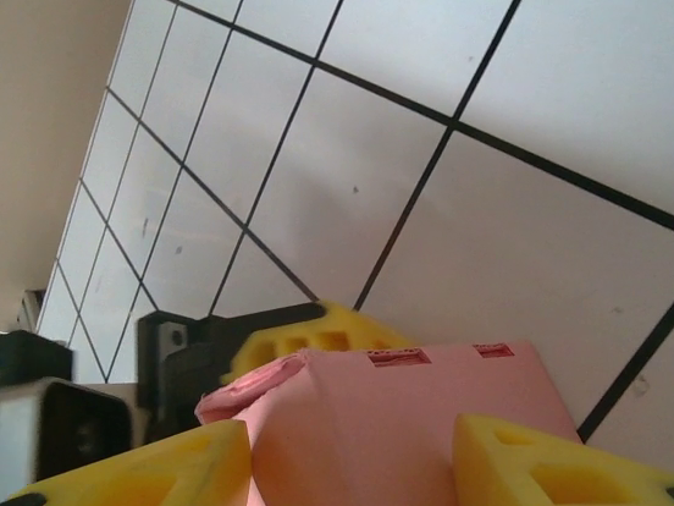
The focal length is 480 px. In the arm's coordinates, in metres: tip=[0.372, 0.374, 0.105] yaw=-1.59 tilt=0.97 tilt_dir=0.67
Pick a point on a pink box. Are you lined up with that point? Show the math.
Pink box: at (352, 429)
Spot straight below the gripper: (349, 442)
Error right in the image ≈ 0.004 m
Error up in the image ≈ 0.003 m
Image right, in the arm's axes = (cos(yaw), sin(yaw)) = (cos(-1.59), sin(-1.59)) = (-0.019, -1.000)
Image up, in the arm's axes = (-sin(yaw), cos(yaw)) = (1.000, -0.019)
Move = error right × image right + error up × image up = 0.004 × (-0.019, -1.000) + 0.003 × (1.000, -0.019) = (0.003, -0.004) m
New position = tip + move = (0.372, 0.374) + (0.003, -0.004) = (0.375, 0.370) m
Length of the move = √(0.003² + (-0.004)²) = 0.005 m
Lined up (within 0.02 m)? 0.005 < 0.02, so yes
